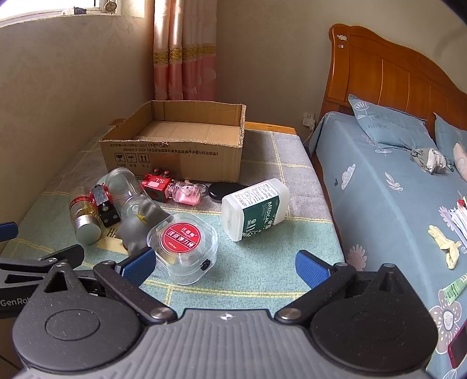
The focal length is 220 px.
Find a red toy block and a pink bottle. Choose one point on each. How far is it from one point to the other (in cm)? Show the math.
Red toy block: at (156, 187), depth ≈ 33.2 cm
Pink bottle: at (187, 193), depth ≈ 33.5 cm
Gap across the image ≈ 5.1 cm
Depth gap = 33.5 - 33.2 = 0.3 cm
Distance = sqrt(gap across the image^2 + depth gap^2) = sqrt(5.1^2 + 0.3^2) = 5.1 cm
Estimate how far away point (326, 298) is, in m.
0.06
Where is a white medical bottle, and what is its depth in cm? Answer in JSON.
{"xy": [256, 208], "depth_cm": 26.5}
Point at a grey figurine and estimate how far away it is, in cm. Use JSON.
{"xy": [140, 224], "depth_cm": 25.6}
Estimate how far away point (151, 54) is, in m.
0.72
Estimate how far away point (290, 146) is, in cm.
51.4
